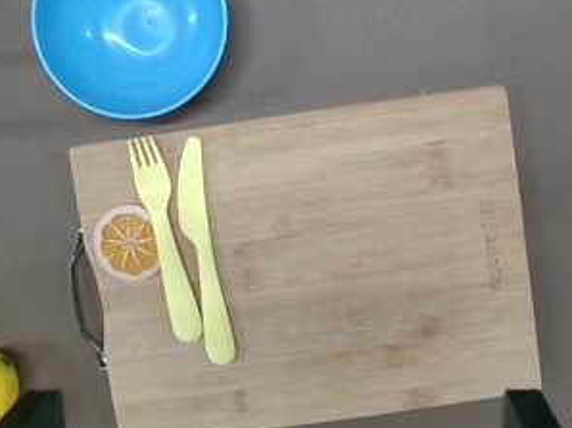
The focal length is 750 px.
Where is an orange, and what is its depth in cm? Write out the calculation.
Pixel: (123, 240)
Opposite edges: (118, 208), (130, 278)
Size in the image = √((130 − 118)² + (278 − 208)²) = 71 px
True size ≈ 5.4 cm
Depth = focal length × true size / size in the image = 750 × 5.4 / 71 = 57.0 cm
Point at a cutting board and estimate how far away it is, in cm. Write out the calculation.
Pixel: (367, 221)
Opposite edges: (100, 295), (522, 238)
Size in the image = √((522 − 100)² + (295 − 238)²) = 426 px
True size ≈ 32.2 cm
Depth = focal length × true size / size in the image = 750 × 32.2 / 426 = 56.7 cm
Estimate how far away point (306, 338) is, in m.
0.567
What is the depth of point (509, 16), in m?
0.562
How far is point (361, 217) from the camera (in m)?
0.559
